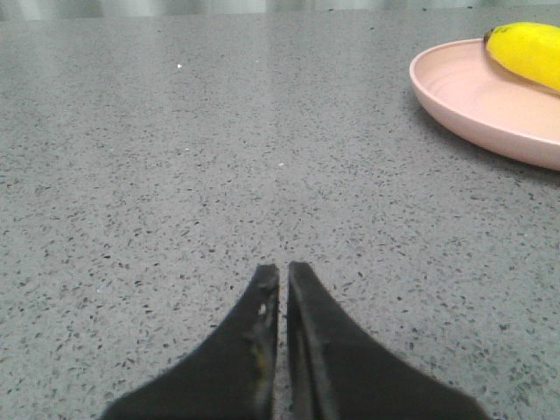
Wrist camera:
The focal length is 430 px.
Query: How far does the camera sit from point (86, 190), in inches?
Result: 9.4 in
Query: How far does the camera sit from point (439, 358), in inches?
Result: 5.9 in
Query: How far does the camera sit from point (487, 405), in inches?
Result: 5.3 in
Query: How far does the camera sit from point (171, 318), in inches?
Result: 6.5 in
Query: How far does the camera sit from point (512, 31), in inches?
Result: 12.9 in
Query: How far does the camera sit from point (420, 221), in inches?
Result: 8.3 in
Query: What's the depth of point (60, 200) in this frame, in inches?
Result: 9.1 in
